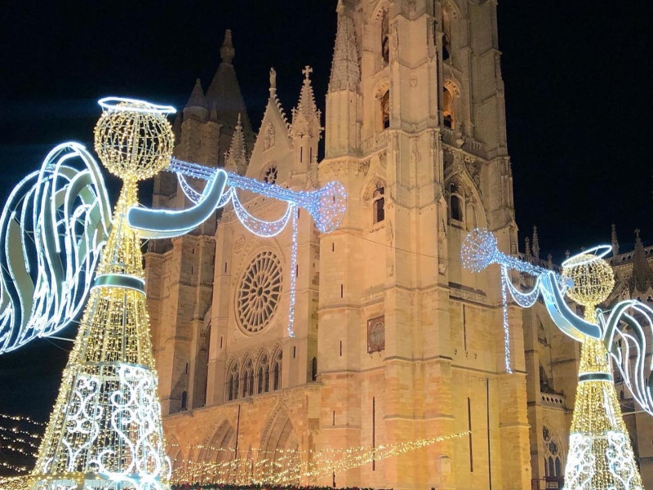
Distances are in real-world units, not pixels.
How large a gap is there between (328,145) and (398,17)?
562 cm

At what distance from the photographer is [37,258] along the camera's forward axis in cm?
1297

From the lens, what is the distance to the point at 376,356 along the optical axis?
2752cm

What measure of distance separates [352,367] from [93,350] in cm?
1723

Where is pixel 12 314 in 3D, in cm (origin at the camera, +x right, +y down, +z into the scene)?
(-518, 115, 1268)

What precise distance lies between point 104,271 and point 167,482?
3383 millimetres

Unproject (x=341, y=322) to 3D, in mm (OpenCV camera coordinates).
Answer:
(556, 2840, 28297)

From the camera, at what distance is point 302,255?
31.6 m

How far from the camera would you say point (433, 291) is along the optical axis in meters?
26.8

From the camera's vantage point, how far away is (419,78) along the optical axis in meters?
29.5

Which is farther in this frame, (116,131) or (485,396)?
(485,396)

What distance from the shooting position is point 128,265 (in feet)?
40.0

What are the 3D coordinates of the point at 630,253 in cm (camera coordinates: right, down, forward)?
(1623, 46, 4103)

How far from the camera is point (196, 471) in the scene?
33.1 m

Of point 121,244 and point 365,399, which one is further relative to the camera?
point 365,399

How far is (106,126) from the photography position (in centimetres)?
1251

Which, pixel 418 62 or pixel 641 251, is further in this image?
pixel 641 251

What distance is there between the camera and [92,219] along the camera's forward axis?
42.8 ft

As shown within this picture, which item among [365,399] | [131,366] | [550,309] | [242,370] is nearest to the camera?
[131,366]

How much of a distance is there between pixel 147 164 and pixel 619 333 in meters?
13.7

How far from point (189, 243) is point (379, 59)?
14049 mm

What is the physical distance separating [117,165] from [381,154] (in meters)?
17.9

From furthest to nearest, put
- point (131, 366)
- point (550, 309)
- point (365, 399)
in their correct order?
point (365, 399)
point (550, 309)
point (131, 366)
